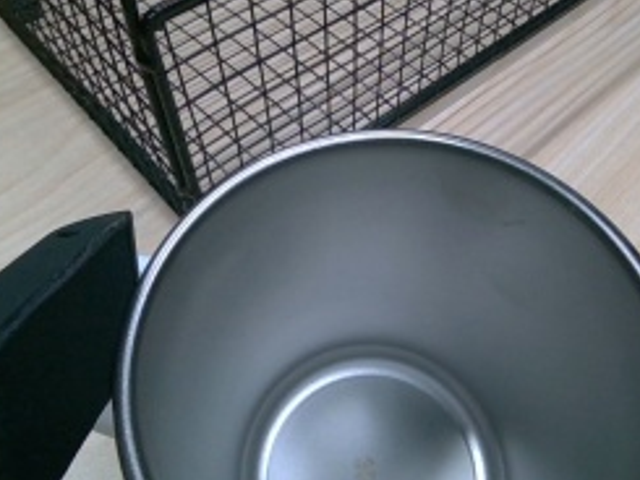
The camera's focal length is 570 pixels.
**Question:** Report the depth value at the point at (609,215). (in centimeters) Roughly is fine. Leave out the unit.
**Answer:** 22

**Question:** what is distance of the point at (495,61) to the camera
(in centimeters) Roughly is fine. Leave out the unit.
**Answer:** 28

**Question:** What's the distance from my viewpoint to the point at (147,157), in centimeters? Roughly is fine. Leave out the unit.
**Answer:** 23

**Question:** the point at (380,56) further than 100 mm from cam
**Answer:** Yes

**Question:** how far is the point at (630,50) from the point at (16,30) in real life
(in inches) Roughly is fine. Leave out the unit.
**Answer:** 12

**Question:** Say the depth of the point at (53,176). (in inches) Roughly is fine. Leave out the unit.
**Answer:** 10

